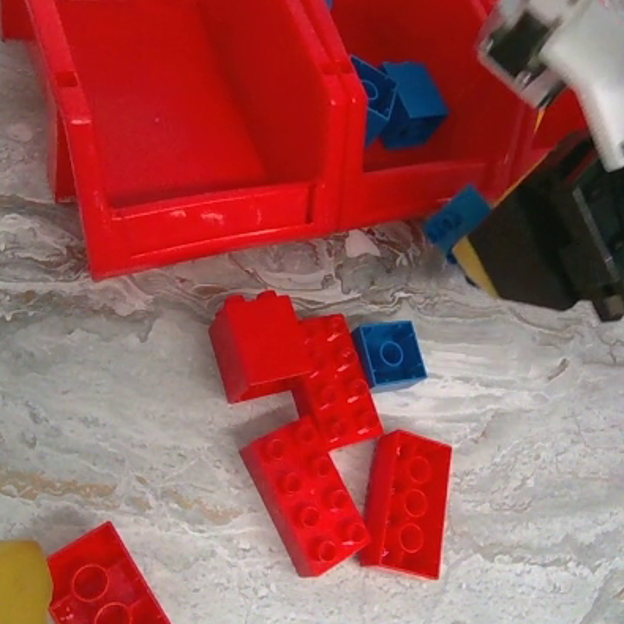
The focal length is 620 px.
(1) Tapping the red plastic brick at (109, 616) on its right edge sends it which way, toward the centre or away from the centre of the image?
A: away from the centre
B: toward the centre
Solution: A
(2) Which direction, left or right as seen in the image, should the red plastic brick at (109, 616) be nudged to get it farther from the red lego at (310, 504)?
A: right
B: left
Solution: B
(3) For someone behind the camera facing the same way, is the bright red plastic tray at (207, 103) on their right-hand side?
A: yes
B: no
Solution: B
